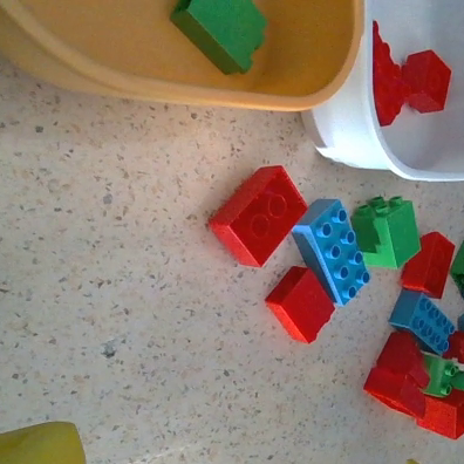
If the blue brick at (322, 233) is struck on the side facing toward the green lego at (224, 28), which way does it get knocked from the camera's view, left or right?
right
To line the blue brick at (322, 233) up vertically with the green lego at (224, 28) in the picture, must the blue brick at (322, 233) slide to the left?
yes
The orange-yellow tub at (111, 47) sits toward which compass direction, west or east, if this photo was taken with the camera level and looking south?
east
